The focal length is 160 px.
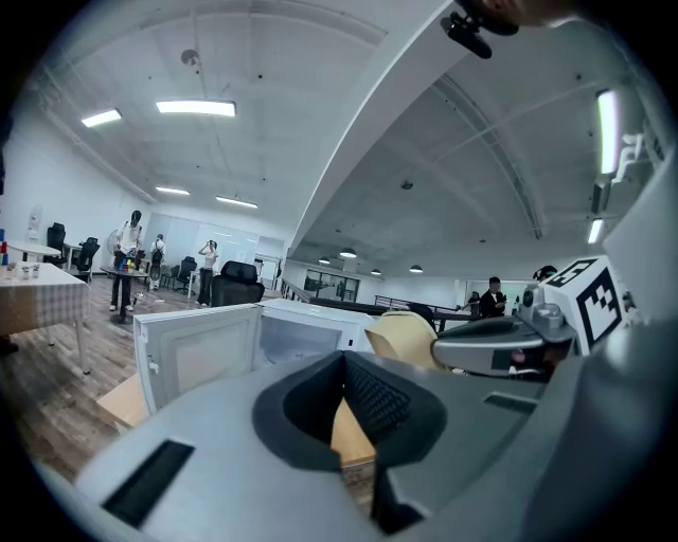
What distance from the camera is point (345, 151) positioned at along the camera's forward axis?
3.553ft

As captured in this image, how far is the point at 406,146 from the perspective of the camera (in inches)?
81.51

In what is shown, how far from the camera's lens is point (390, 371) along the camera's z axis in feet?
0.236

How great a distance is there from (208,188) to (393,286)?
288.91 inches

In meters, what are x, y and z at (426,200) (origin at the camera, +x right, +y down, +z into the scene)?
(2.021, -1.639, 3.231)

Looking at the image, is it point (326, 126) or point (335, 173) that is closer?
point (335, 173)

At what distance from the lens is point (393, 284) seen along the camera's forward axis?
581.7 centimetres

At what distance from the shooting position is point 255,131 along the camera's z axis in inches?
85.57

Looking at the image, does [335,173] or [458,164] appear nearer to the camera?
[335,173]

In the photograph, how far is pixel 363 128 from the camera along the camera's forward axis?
2.762 feet

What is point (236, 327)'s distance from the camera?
381 millimetres

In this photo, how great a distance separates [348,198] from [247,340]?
402.6 centimetres

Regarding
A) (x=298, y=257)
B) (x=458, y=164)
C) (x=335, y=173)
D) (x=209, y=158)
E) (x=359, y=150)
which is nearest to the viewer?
(x=359, y=150)

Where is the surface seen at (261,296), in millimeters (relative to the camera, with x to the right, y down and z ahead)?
(-767, 252, 1484)

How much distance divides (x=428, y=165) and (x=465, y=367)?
329.6cm

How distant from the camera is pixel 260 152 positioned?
2.751 m

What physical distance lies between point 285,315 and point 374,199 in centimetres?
386.4
